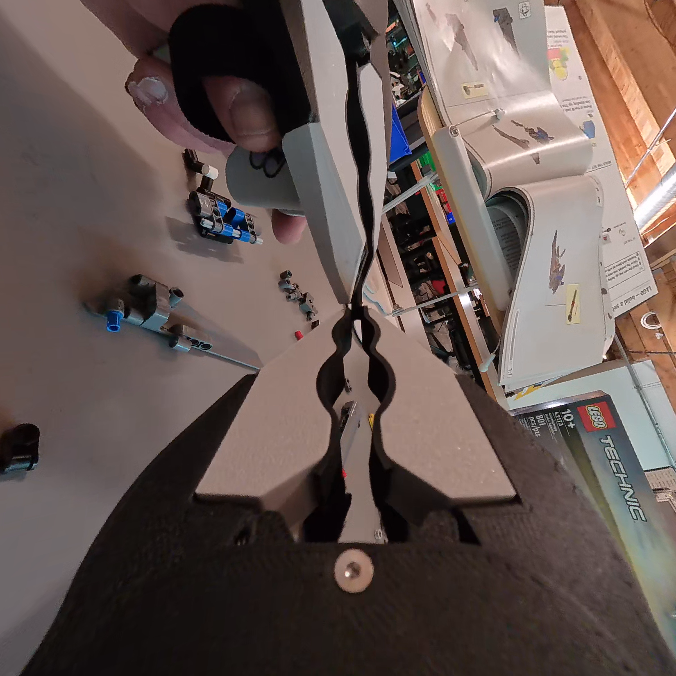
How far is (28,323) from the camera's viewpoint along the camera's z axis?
5.38 inches

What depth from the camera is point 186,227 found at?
8.84 inches

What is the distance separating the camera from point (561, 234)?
0.356m

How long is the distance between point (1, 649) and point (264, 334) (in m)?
0.184

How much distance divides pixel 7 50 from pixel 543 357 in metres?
0.485

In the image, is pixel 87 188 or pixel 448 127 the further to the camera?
pixel 448 127

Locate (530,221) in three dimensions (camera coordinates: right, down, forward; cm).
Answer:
(19.2, -11.5, 31.4)

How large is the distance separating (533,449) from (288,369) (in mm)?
65

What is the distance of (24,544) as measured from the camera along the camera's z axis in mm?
115

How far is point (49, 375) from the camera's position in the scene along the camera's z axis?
13.6cm

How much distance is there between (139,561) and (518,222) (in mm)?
395

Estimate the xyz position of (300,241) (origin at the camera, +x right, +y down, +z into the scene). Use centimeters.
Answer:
(-3.6, -10.2, 35.6)

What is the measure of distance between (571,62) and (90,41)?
0.575 m

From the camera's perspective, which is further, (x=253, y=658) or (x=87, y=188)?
(x=87, y=188)

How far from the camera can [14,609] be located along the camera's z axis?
108mm

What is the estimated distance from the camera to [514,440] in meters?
0.072

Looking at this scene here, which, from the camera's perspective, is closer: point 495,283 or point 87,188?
point 87,188

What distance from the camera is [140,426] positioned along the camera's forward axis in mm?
158

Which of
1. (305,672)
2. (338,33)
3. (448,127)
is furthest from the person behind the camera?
(448,127)

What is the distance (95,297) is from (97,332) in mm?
18

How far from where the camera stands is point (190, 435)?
0.077 metres

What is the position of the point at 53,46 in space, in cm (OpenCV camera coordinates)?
(-14.9, -15.6, 18.9)

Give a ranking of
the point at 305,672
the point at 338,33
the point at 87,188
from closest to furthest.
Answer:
the point at 305,672
the point at 338,33
the point at 87,188
